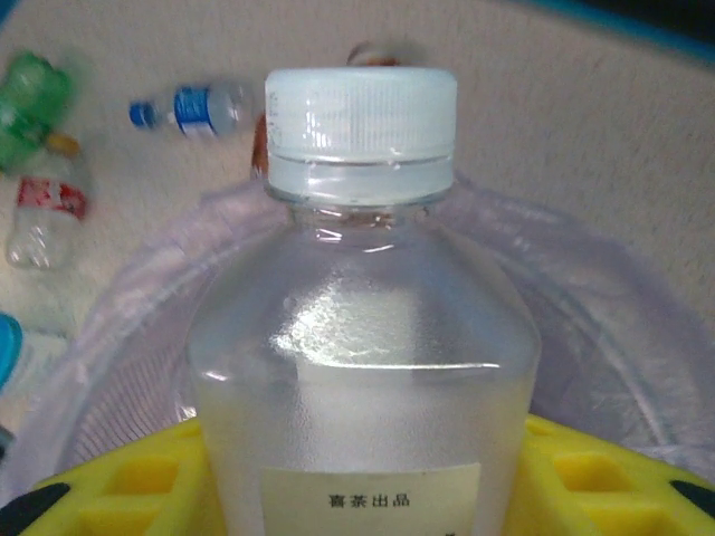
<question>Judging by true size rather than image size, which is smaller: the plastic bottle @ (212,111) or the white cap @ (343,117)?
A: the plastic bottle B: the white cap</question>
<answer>B</answer>
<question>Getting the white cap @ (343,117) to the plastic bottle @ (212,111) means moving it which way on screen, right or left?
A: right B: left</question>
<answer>B</answer>
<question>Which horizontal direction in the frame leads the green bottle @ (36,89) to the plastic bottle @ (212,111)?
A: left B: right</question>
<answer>B</answer>
